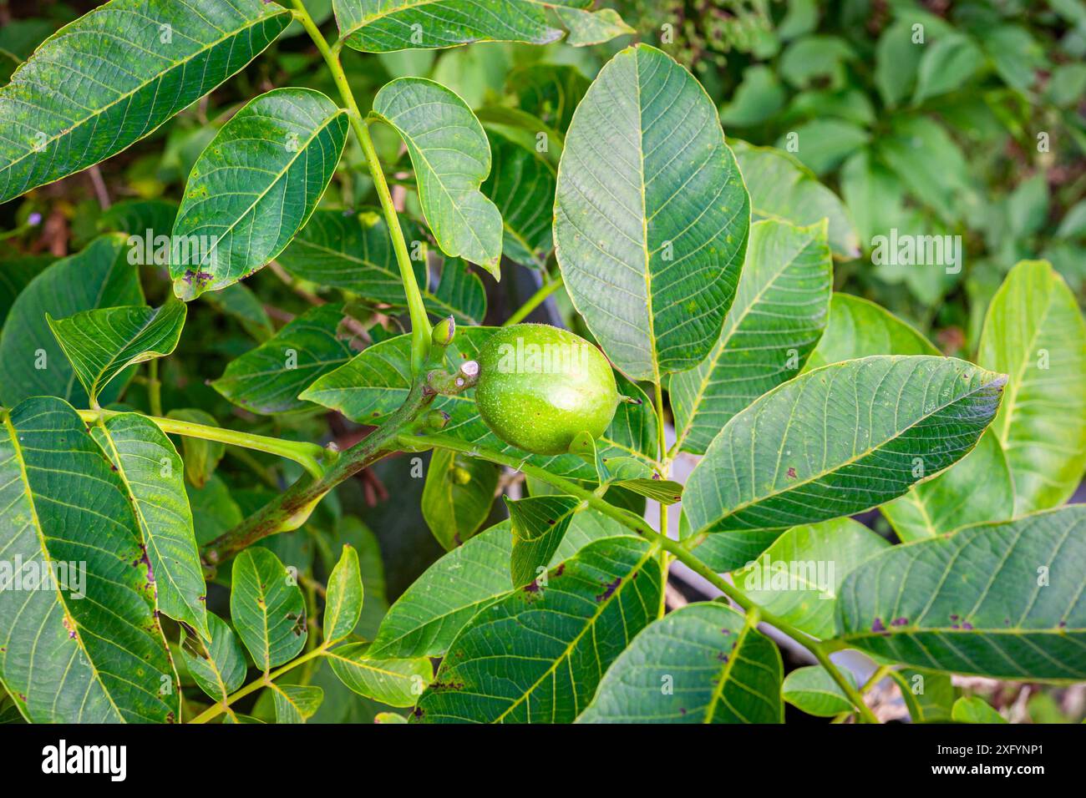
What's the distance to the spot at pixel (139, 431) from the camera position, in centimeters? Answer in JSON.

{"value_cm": 31.5}

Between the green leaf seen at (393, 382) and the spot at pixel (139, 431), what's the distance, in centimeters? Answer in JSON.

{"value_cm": 8.9}

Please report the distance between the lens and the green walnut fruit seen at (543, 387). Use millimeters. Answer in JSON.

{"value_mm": 300}

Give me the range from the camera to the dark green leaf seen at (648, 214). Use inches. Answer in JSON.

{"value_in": 13.0}

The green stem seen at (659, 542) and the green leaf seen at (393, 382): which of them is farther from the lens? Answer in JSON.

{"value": "green leaf"}

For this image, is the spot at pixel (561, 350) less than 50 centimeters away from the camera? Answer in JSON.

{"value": true}

